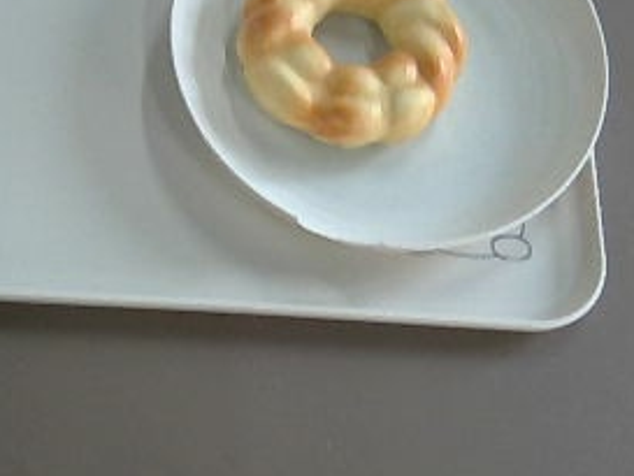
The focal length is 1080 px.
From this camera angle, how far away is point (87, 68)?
0.50 m

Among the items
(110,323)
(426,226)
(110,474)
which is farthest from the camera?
(426,226)

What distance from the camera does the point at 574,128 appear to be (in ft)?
1.64

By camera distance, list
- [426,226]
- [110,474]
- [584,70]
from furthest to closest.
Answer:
[584,70], [426,226], [110,474]

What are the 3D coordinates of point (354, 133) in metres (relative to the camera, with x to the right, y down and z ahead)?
(0.016, -0.046, 0.478)

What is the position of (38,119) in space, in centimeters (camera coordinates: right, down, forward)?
(-12.4, -5.3, 48.1)

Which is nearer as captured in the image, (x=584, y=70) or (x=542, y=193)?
(x=542, y=193)

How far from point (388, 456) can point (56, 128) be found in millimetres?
205

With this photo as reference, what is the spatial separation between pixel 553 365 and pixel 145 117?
21.3 cm

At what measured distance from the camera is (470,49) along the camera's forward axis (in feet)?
1.74

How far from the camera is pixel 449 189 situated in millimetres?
495

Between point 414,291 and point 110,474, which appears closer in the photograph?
point 110,474

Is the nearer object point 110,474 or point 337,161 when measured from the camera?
point 110,474

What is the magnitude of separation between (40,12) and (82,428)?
0.20 m

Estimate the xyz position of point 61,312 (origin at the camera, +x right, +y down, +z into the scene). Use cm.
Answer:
(-10.6, 3.1, 44.5)

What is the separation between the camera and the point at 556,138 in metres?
0.50

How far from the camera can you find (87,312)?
44.7 cm

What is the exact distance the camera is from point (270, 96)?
480mm

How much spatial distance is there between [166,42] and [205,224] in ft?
0.31

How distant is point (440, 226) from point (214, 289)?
0.10m

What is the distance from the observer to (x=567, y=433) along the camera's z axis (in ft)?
1.51

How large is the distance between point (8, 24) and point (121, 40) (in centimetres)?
5.2

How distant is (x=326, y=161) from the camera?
1.613 ft
